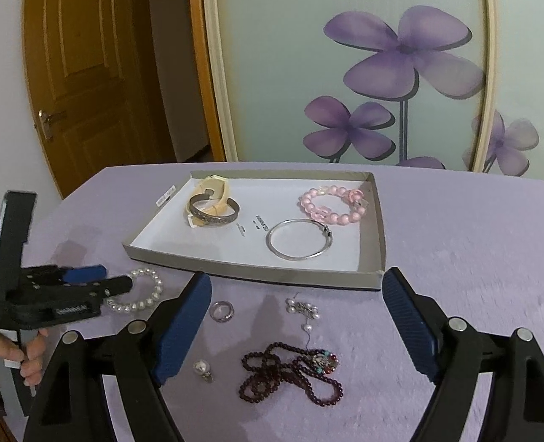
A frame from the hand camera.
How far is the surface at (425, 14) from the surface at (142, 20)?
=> Approx. 1813 mm
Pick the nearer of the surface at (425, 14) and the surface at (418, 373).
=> The surface at (418, 373)
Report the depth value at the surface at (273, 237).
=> Approx. 302 mm
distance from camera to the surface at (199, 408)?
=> Approx. 153 mm
